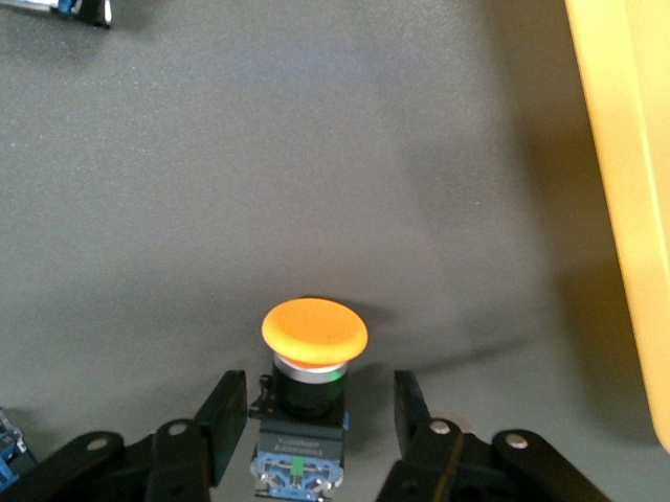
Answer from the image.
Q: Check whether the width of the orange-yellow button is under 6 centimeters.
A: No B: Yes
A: B: Yes
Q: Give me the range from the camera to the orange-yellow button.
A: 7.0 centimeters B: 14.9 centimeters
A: B: 14.9 centimeters
